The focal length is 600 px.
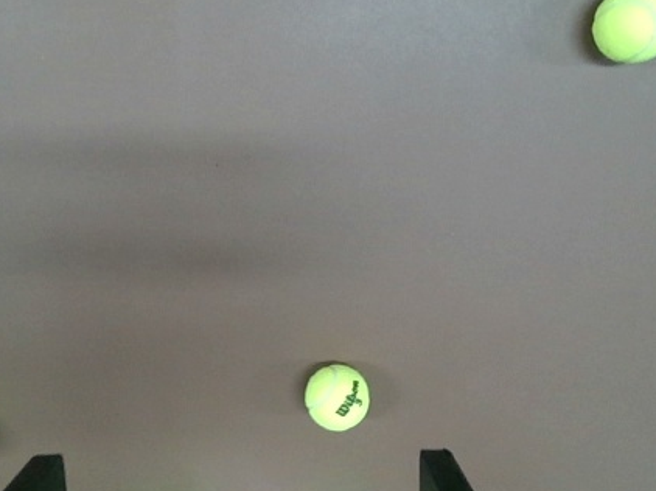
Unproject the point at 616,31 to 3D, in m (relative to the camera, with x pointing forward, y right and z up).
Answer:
(0.532, 0.247, 0.184)

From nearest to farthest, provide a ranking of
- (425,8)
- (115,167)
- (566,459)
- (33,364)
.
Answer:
(425,8) → (115,167) → (33,364) → (566,459)

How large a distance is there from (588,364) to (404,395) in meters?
0.202

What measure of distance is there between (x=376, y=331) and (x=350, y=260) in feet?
0.287

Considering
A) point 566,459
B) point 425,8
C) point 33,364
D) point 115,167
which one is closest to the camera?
point 425,8

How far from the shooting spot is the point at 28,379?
2.208ft

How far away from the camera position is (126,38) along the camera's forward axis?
564 millimetres

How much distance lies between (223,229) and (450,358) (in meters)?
0.286

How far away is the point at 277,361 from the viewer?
0.672 m

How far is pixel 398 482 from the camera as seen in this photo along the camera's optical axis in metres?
0.723

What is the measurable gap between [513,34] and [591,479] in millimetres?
513

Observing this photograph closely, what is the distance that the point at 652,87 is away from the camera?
1.939ft

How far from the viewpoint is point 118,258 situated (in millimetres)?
632

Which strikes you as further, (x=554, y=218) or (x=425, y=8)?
(x=554, y=218)

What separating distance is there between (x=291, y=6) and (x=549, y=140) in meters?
0.282

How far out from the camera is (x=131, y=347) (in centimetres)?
66.3

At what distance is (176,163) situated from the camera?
23.71 inches

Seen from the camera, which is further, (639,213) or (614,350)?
(614,350)

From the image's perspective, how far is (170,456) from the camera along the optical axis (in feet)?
2.321

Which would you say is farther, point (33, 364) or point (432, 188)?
point (33, 364)

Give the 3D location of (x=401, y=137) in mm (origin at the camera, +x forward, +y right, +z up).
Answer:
(600, 72, 107)

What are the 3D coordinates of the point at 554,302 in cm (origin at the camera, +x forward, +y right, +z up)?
(65.7, 23.9, -6.0)

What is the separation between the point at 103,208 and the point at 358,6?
1.069 ft
